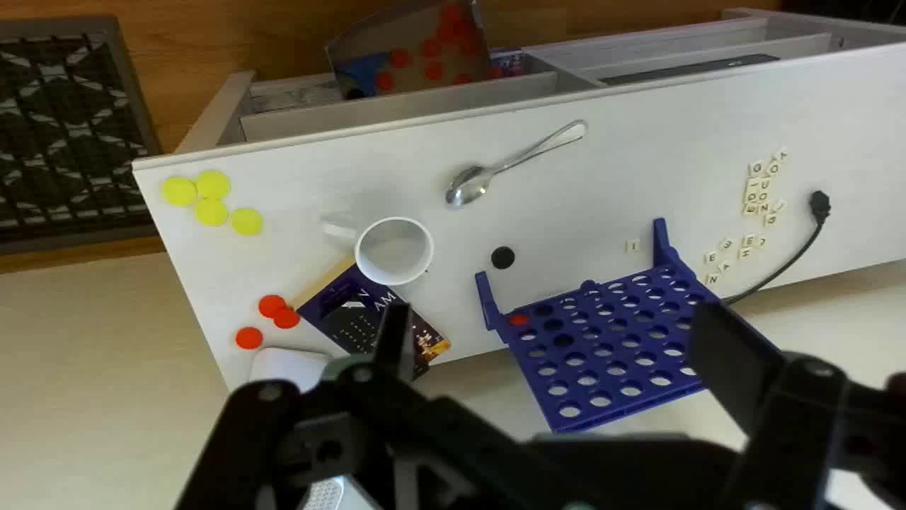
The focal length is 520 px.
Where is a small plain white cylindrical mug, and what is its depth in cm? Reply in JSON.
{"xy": [394, 249], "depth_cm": 60.6}
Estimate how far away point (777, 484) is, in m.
0.074
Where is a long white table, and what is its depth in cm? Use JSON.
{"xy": [637, 163], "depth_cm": 67.1}
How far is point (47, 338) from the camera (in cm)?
96.6
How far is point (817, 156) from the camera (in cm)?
72.5
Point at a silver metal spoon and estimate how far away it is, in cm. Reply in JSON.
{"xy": [499, 168], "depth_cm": 62.6}
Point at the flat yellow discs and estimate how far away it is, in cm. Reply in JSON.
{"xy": [213, 185], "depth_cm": 56.3}
